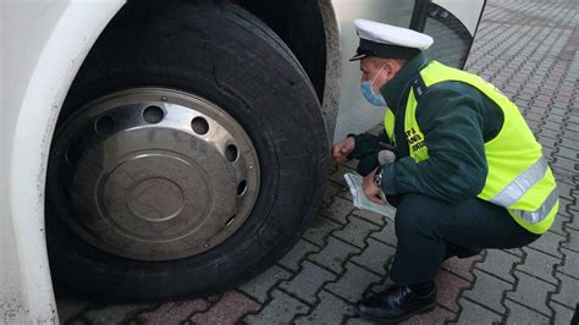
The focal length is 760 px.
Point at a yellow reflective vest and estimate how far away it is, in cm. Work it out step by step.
Location: (501, 153)
Edge pixels: (417, 80), (556, 211)
Apparent span = √((556 − 417)² + (211 − 80)²) = 191 px
Actual span ≈ 66.0 cm
Distance from the camera = focal length × actual span ÷ apparent span = 760 × 66.0 ÷ 191 = 262.6 cm
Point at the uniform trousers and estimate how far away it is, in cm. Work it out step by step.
Location: (446, 232)
Edge pixels: (398, 242), (539, 235)
Apparent span = √((539 − 398)² + (242 − 235)²) = 141 px
Actual span ≈ 49.4 cm
Distance from the camera = focal length × actual span ÷ apparent span = 760 × 49.4 ÷ 141 = 266.3 cm
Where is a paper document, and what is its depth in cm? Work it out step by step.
Location: (364, 199)
Edge pixels: (343, 176), (392, 219)
Apparent span = √((392 − 343)² + (219 − 176)²) = 65 px
Actual span ≈ 24.0 cm
Distance from the camera = focal length × actual span ÷ apparent span = 760 × 24.0 ÷ 65 = 280.6 cm
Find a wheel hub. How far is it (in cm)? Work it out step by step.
Location: (153, 174)
Edge pixels: (50, 169), (258, 181)
Apparent span = √((258 − 50)² + (181 − 169)²) = 208 px
Actual span ≈ 66.4 cm
Distance from the camera = focal length × actual span ÷ apparent span = 760 × 66.4 ÷ 208 = 242.6 cm
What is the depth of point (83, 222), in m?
2.47
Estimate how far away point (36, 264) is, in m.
2.11
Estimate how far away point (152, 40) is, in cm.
233.1
